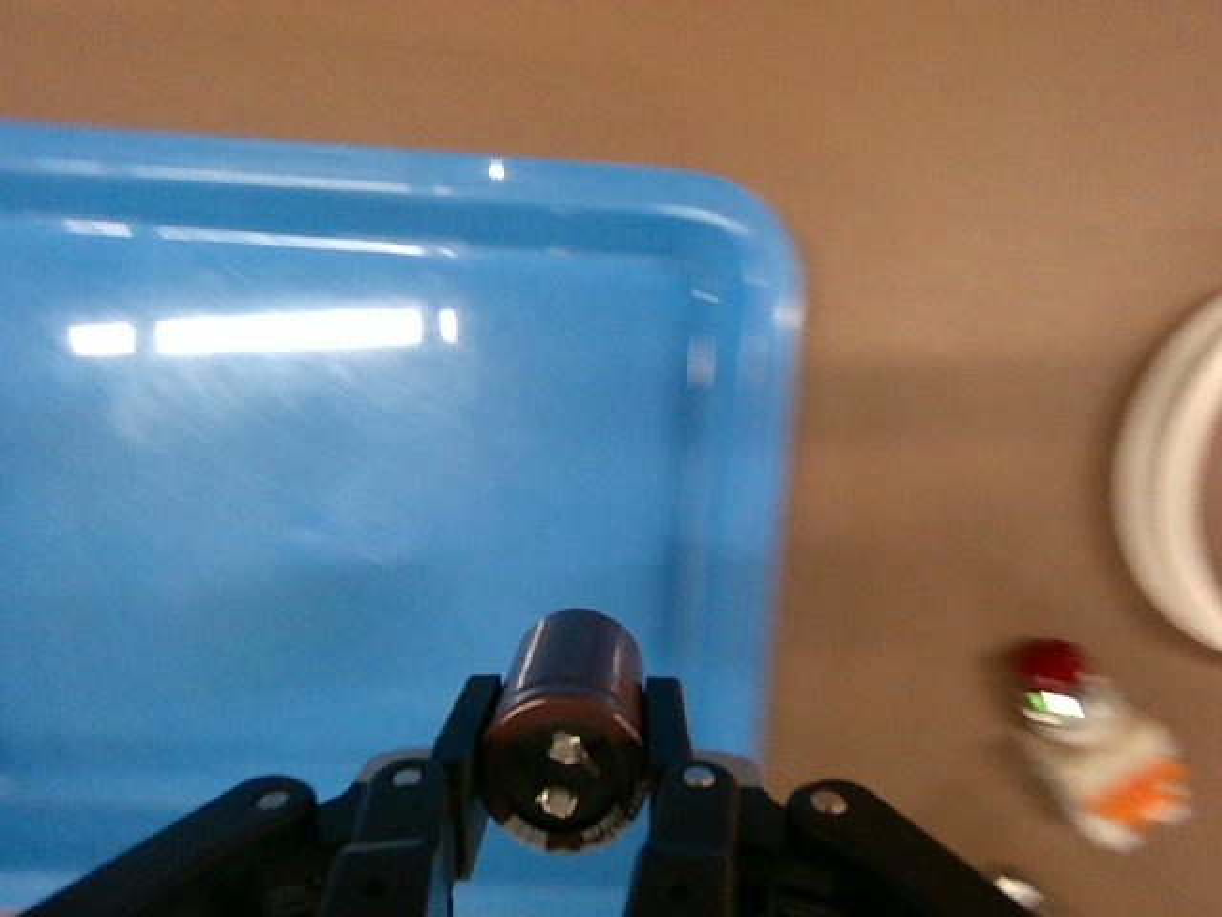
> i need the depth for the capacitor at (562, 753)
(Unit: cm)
roughly 12.8 cm
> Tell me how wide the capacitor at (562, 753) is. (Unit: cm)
roughly 2.7 cm
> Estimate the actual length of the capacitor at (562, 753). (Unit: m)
roughly 0.048 m
